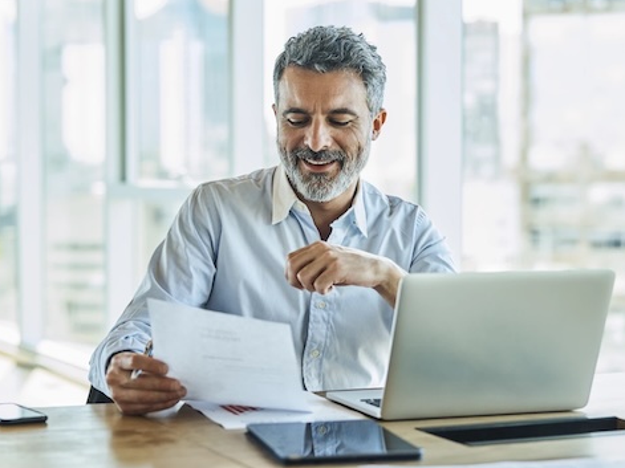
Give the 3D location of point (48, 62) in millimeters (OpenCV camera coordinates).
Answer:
(-1741, -1130, 8213)

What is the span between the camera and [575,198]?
4.16 meters

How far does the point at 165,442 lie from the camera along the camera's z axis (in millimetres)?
1862

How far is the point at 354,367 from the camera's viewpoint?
2.58 m

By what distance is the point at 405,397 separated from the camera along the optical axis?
79.4 inches

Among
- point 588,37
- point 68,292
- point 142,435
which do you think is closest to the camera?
point 142,435

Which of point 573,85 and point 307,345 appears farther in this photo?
point 573,85

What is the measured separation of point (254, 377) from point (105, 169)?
5.36m

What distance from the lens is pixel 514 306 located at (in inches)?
78.2

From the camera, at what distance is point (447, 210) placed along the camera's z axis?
431 cm

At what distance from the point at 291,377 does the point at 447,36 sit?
8.02ft

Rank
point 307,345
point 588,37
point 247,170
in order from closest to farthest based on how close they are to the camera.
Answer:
1. point 307,345
2. point 588,37
3. point 247,170

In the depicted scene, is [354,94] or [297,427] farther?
[354,94]

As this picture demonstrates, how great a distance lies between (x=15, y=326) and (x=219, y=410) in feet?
23.2

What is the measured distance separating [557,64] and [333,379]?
6.76ft

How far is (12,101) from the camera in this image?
881 cm

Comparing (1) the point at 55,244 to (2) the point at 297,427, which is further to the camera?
(1) the point at 55,244

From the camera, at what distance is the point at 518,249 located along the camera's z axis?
14.3 feet

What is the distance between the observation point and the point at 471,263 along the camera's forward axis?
4441 mm

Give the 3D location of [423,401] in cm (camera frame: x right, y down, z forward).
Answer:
(18, 27, 204)

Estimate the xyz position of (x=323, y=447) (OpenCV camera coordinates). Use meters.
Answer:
(0.02, 0.30, 1.79)

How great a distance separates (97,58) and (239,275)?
5117 millimetres

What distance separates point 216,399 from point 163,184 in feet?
15.2
